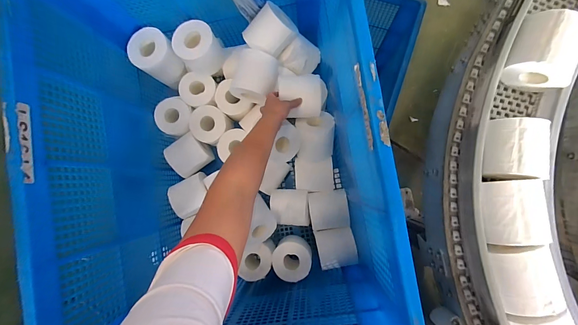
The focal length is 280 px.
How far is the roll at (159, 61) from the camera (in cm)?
77.8
